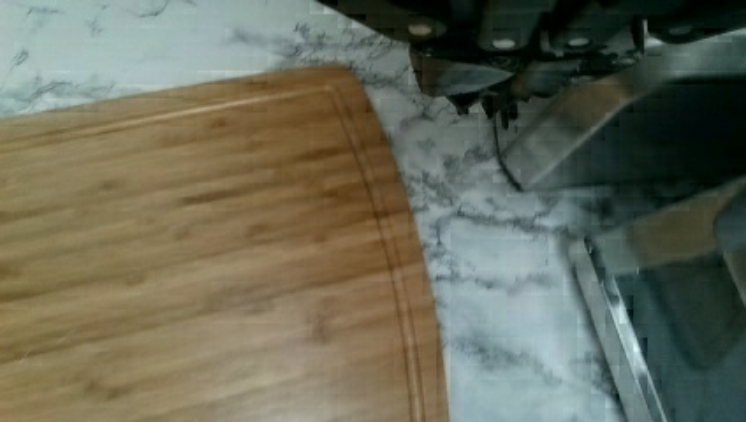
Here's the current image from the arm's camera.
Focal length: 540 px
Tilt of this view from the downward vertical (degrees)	16°
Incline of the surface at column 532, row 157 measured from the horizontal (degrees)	88°
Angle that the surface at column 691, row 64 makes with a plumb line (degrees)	71°
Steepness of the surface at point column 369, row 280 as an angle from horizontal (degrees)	0°
